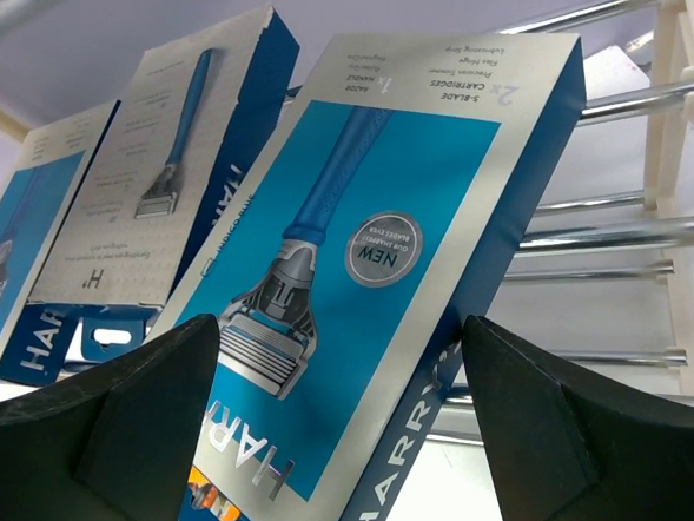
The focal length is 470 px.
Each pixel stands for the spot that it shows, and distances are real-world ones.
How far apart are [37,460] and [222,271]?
12.4 centimetres

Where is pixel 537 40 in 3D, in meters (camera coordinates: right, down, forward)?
(0.065, -0.075, 0.157)

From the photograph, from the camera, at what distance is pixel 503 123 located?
0.494 feet

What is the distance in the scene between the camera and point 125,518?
0.286 feet

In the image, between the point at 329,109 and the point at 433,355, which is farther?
the point at 329,109

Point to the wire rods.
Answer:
[626,231]

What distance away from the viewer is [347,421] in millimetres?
133

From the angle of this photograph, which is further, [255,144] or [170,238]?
[255,144]

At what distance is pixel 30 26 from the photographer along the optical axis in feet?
1.027

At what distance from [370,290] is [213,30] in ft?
0.738

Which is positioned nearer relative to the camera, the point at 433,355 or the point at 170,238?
the point at 433,355

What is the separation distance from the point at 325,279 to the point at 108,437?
0.289 ft

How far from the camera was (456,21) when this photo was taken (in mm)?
383

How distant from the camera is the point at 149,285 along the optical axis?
20.7 cm

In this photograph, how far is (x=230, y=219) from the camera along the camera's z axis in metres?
0.196

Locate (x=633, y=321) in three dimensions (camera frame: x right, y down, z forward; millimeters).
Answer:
(193, 41, 313)

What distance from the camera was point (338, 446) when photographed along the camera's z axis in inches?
5.13

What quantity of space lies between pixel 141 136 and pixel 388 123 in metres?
0.166
